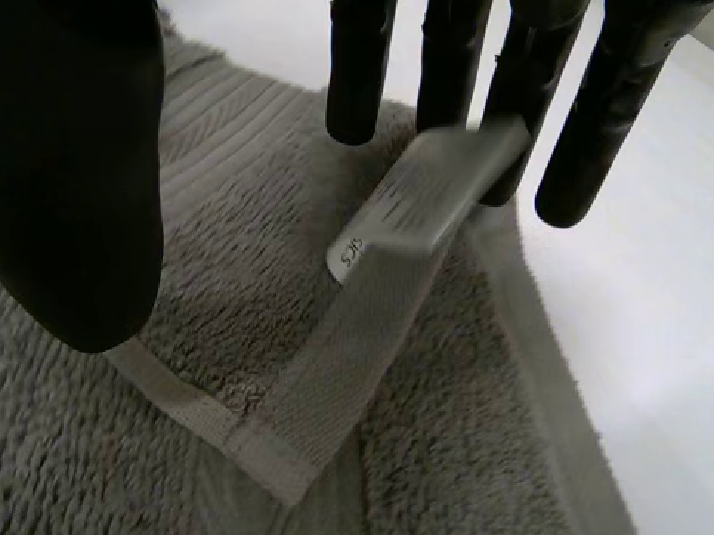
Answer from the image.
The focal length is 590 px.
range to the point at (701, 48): 0.620m
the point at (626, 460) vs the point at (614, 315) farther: the point at (614, 315)
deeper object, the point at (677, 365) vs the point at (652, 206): the point at (652, 206)
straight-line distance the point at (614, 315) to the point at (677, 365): 0.037m
